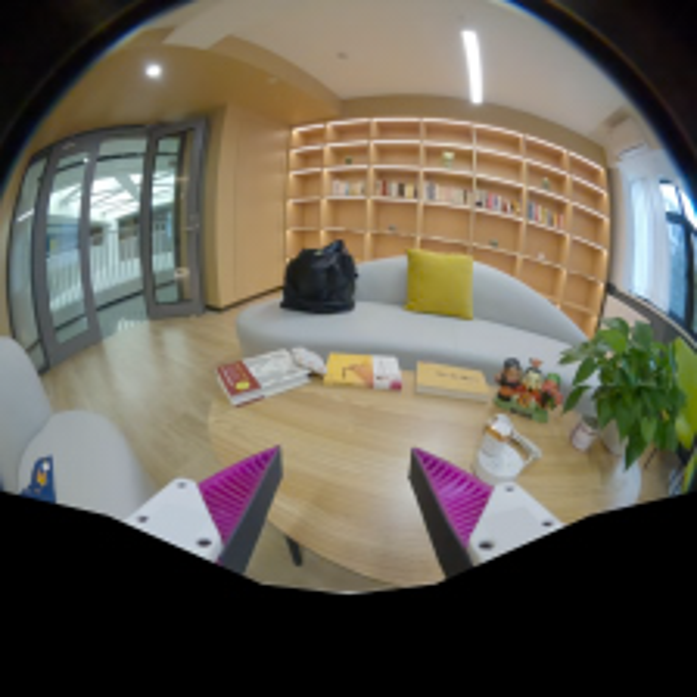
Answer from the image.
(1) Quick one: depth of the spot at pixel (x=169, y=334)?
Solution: 198.8 cm
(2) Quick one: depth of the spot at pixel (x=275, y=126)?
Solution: 216.1 cm
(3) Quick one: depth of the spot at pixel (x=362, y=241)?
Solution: 299.5 cm
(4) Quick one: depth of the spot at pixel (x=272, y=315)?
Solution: 129.1 cm
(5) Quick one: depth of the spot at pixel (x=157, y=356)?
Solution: 163.3 cm
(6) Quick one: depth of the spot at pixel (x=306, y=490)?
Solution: 39.9 cm
